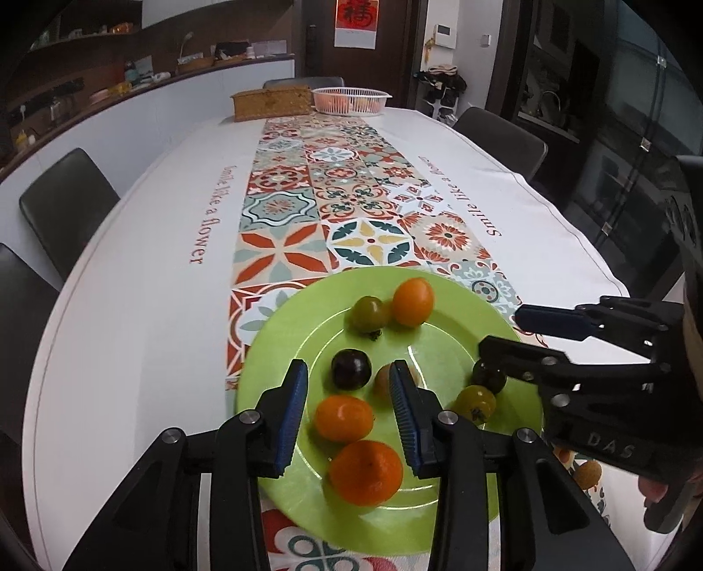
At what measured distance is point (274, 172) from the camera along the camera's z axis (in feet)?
1.333

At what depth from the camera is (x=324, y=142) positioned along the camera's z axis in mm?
519

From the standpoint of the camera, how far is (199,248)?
277mm

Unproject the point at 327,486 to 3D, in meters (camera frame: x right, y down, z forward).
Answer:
(-0.013, 0.110, 0.131)

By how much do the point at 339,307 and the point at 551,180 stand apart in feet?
8.693

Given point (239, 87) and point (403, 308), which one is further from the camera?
point (239, 87)

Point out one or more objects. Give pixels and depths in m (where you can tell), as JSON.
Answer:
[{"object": "tan round fruit", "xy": [385, 380]}, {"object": "green plate", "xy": [273, 334], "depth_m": 0.188}, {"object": "white basket", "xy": [352, 99], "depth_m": 0.672}, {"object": "wicker box", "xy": [273, 103], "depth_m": 0.669}]

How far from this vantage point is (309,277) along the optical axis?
0.253 meters

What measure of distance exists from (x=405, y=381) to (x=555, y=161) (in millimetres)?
2674

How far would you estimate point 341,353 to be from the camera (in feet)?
0.578

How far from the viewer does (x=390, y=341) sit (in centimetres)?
20.6

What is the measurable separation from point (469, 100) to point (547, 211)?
5.671ft

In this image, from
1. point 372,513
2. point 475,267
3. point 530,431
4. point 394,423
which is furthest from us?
point 475,267

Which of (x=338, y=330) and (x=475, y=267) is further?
(x=475, y=267)

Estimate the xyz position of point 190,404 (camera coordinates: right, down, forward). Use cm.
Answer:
(-11.9, 8.0, 16.7)

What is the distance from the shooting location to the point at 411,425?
8.0 cm

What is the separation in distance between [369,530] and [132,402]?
0.201 m

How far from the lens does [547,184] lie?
5.909 feet
